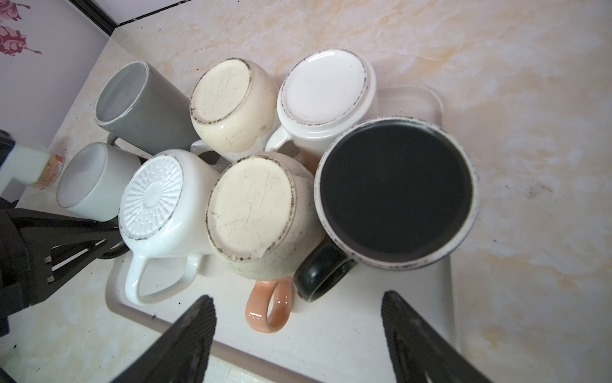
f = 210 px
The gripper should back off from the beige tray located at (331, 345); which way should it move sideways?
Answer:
Left
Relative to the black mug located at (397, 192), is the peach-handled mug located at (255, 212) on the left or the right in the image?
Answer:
Left
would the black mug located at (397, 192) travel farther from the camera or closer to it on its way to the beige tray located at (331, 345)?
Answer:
Farther
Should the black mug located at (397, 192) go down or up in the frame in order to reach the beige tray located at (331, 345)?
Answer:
Down
